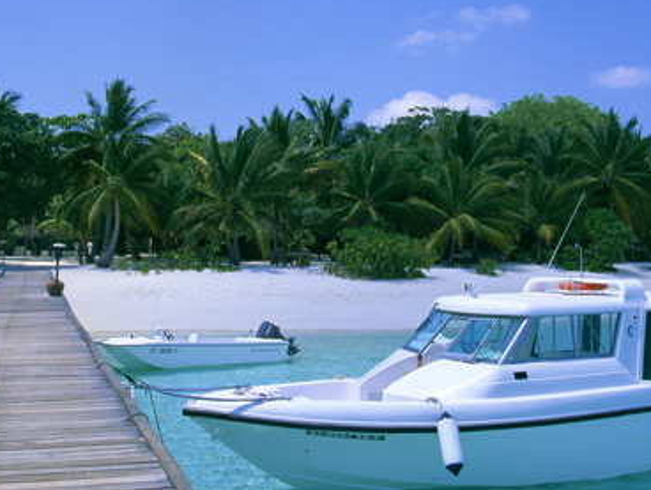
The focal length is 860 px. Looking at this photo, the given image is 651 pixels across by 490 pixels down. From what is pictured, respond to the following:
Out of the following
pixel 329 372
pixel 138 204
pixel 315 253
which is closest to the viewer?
pixel 329 372

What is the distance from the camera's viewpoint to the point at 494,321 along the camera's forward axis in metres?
9.54

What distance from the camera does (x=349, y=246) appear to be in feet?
100

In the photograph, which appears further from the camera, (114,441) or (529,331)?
(529,331)

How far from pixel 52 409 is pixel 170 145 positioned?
46.9 m

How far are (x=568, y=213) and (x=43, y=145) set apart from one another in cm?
2358

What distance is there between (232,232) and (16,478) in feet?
89.1

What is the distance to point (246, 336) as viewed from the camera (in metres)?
18.9

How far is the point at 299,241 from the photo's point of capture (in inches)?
1450

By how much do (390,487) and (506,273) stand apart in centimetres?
2687

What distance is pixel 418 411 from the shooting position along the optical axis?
8.37 meters

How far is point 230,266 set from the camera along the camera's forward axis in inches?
1255

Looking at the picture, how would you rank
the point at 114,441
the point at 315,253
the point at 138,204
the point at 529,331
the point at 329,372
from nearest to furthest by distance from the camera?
1. the point at 114,441
2. the point at 529,331
3. the point at 329,372
4. the point at 138,204
5. the point at 315,253

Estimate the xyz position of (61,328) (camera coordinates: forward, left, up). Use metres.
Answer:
(15.66, 4.73, -1.48)

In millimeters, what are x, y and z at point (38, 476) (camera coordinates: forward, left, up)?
(6564, 2129, -1711)

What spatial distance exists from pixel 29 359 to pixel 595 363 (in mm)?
7409

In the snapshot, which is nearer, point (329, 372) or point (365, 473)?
point (365, 473)

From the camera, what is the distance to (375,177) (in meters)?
36.6

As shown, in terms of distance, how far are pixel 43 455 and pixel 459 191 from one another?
29.8m

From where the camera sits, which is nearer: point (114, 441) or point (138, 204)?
point (114, 441)

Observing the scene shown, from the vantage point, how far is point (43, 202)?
124 feet

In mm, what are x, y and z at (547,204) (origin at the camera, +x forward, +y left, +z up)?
(39268, -10142, 1863)

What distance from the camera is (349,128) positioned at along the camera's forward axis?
4695 cm
